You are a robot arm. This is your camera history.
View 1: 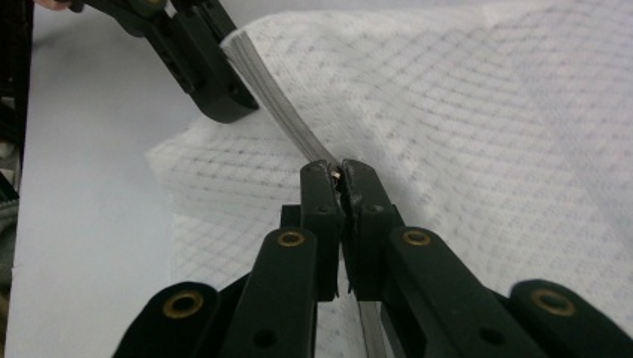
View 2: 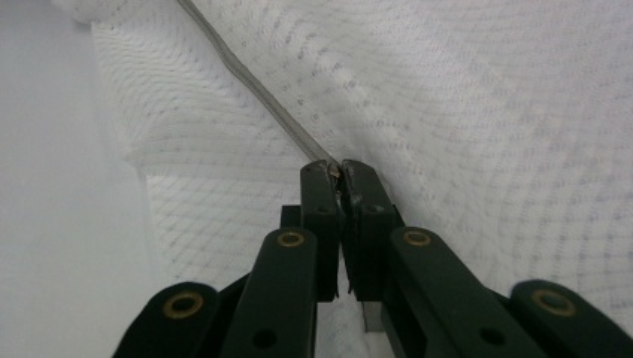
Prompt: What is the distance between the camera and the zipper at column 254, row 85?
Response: Approximately 13.5 cm.

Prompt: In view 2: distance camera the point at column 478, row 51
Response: Approximately 12.9 cm.

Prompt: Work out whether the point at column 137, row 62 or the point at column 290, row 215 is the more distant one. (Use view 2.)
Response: The point at column 137, row 62.

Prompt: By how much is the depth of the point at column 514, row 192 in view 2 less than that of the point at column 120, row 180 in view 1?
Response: 5.1 cm.

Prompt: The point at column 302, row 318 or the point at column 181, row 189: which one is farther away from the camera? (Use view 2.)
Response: The point at column 181, row 189.

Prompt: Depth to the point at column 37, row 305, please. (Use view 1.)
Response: Approximately 14.9 cm.

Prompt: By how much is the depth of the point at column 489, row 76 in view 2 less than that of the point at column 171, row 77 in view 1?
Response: 6.5 cm.

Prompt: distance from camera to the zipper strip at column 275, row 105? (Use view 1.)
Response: Approximately 10.5 cm.

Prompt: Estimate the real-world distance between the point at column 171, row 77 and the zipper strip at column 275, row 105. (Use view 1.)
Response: Approximately 12.0 cm.

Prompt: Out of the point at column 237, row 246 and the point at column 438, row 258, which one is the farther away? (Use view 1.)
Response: The point at column 237, row 246.

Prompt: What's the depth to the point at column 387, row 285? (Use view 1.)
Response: Approximately 7.5 cm.

